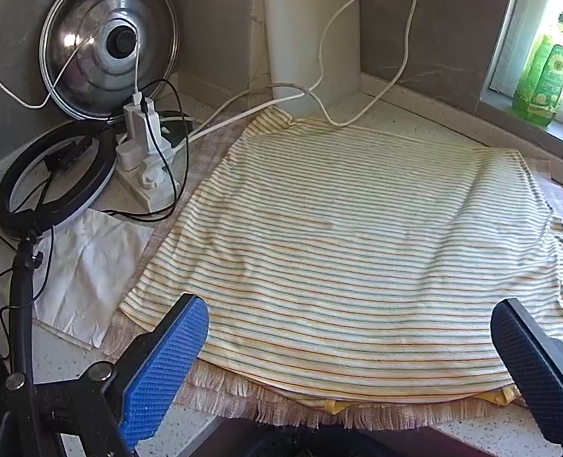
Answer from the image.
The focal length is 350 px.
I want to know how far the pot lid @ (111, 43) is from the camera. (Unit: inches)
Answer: 19.7 in
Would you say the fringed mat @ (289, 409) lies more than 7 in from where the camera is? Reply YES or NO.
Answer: YES
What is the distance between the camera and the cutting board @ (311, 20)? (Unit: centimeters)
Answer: 55.2 cm
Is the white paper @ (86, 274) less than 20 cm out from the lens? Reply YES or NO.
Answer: NO
